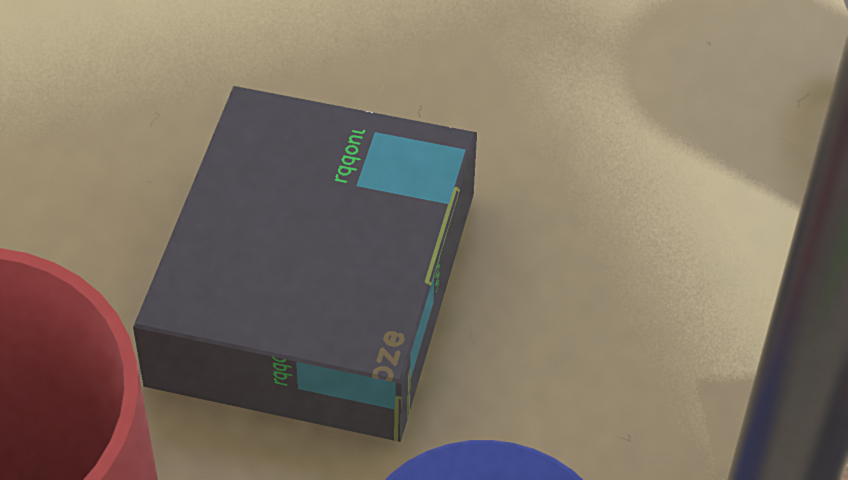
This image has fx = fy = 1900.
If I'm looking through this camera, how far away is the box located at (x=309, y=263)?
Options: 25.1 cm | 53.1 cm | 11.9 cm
53.1 cm
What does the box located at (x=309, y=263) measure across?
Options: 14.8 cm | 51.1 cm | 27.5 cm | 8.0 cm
8.0 cm
